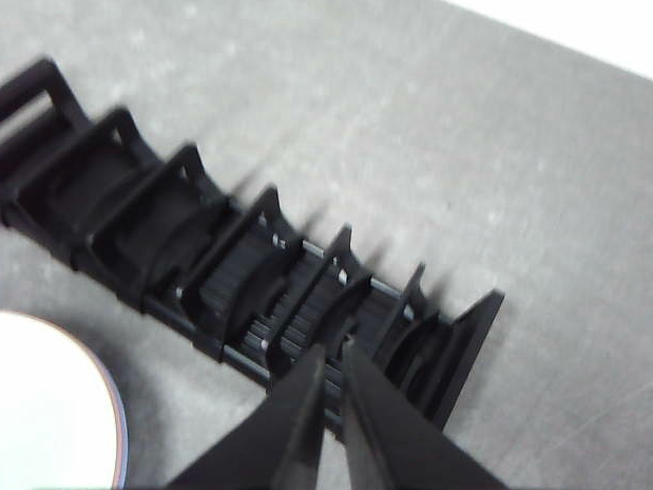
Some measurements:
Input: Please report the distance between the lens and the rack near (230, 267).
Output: It's roughly 360 millimeters from the lens.
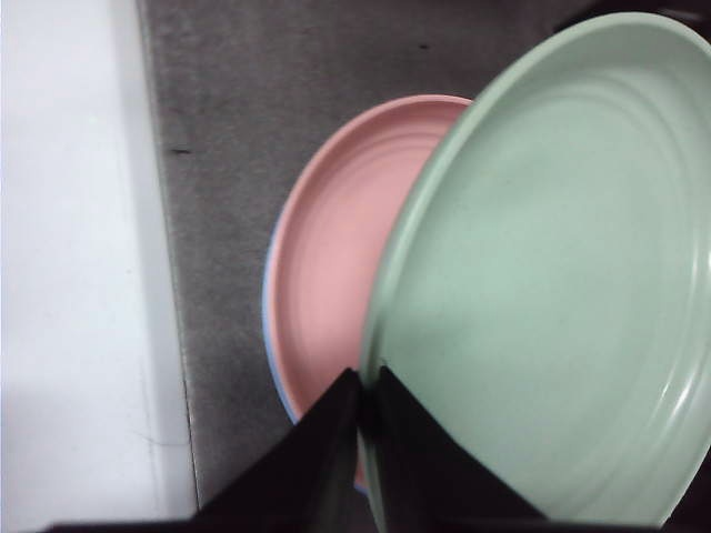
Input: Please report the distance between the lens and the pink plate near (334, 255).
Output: It's roughly 247 millimeters from the lens.
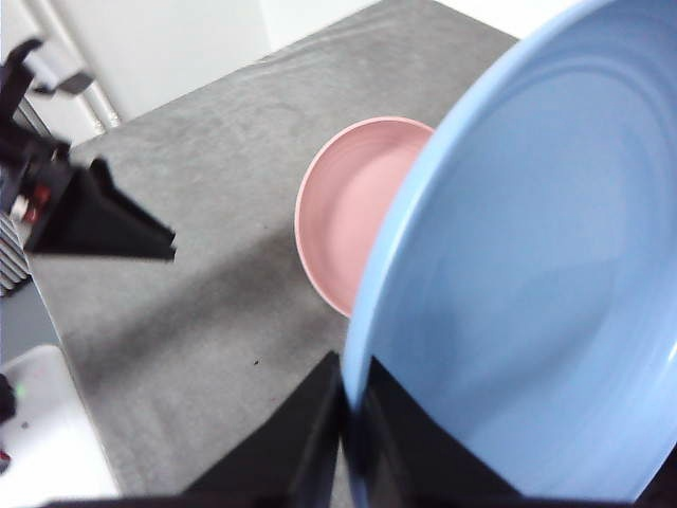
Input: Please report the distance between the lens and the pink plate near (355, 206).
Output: It's roughly 471 millimeters from the lens.
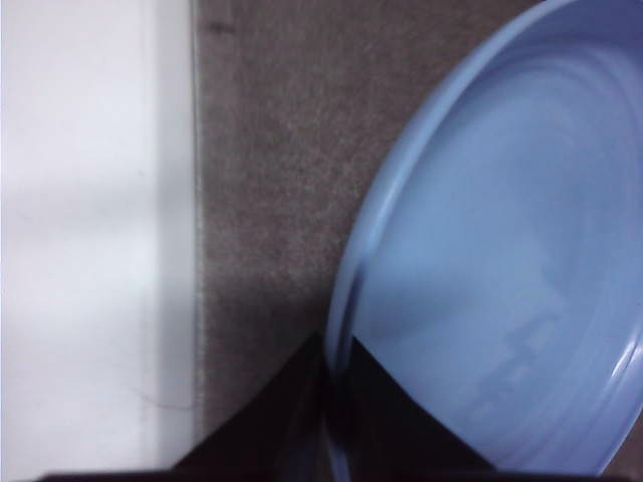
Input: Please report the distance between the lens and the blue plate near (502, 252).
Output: It's roughly 164 millimeters from the lens.
